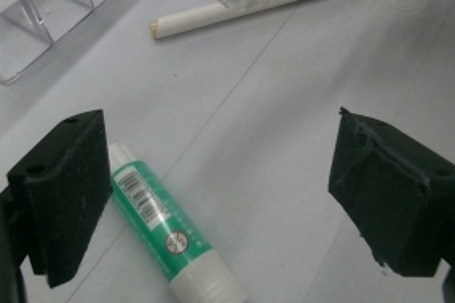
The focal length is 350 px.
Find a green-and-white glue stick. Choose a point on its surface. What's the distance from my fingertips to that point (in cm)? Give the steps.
Where the fingertips would meet: pixel (213, 152), depth ~ 10.8 cm
Green-and-white glue stick: pixel (211, 292), depth ~ 14.1 cm
Ahead = object depth - fingertip depth = 14.1 - 10.8 = 3.3 cm
Right of the fingertips ~ 0.1 cm
Down from the fingertips ~ 5.6 cm
Total distance = sqrt(ahead**2 + right**2 + down**2) = sqrt(3.3**2 + 0.1**2 + 5.6**2) = 6.5 cm
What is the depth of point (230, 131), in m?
0.20
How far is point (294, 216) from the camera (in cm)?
17.9
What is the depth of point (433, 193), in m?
0.07
